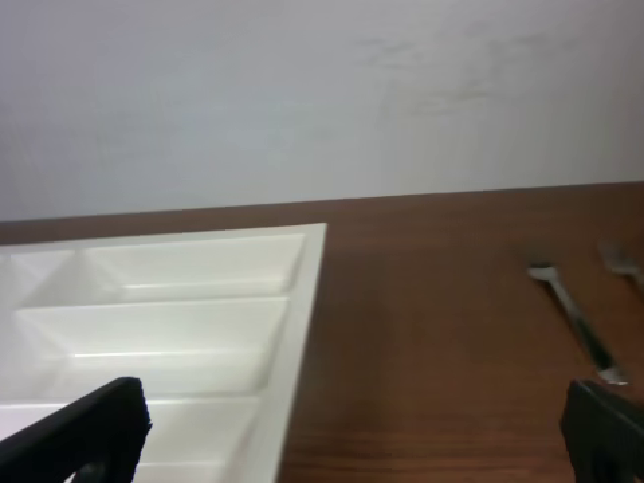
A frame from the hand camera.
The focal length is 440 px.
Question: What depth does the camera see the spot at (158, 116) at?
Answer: Around 0.607 metres

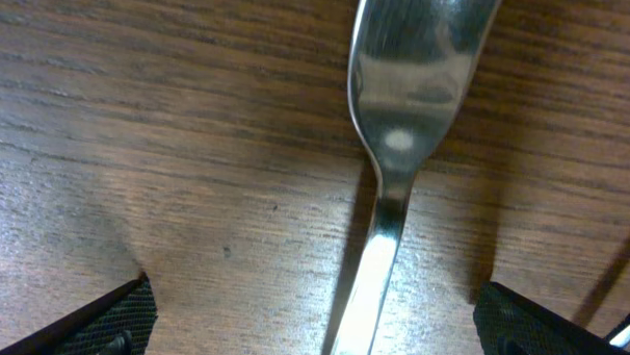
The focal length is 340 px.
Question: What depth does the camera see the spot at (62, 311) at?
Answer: Around 0.099 metres

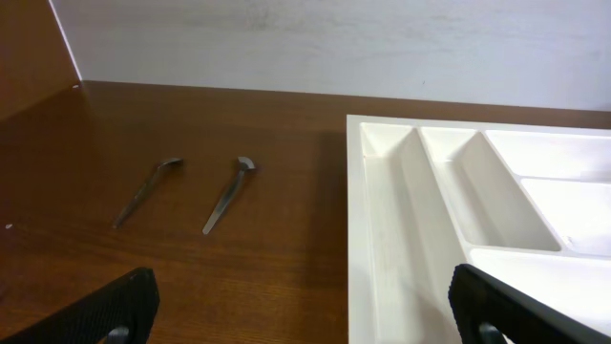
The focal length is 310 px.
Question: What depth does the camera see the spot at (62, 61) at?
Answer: Around 0.612 metres

